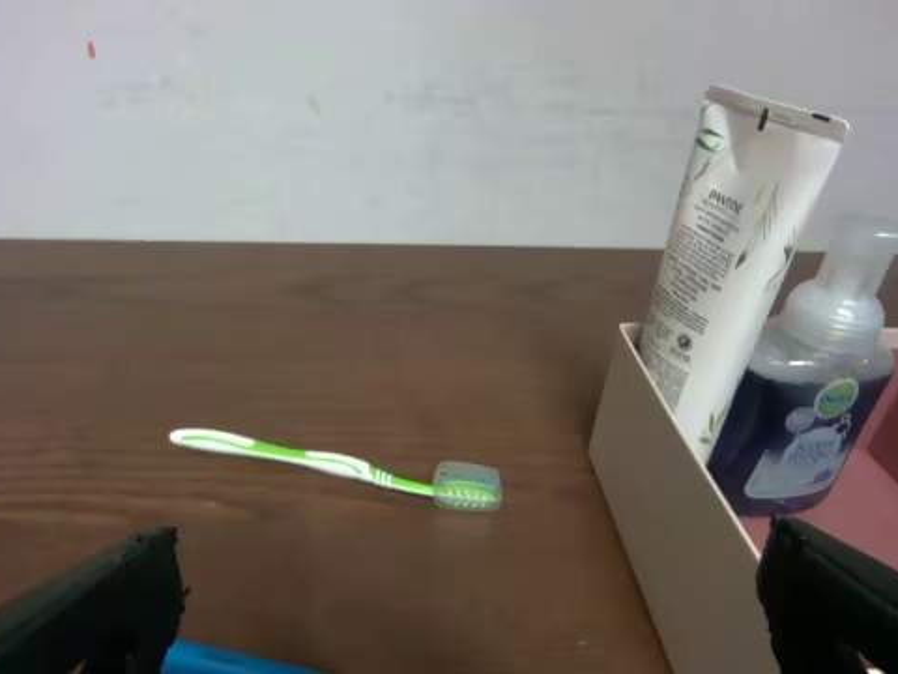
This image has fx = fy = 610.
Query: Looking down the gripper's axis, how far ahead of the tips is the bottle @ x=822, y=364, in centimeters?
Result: ~17.8 cm.
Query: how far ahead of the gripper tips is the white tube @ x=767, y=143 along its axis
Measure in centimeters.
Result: ~17.5 cm.
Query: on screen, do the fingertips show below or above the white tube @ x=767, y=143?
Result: Below.
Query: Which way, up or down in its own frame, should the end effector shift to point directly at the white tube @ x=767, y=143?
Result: Up.
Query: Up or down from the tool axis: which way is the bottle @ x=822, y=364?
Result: Down.
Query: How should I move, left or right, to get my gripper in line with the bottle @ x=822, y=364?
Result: Right.
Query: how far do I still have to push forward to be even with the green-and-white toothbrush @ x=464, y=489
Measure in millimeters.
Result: ~181 mm.
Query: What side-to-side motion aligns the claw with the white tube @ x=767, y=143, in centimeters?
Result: Right 12.1 cm.
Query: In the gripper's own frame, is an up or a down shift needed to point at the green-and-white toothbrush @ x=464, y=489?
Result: Down.
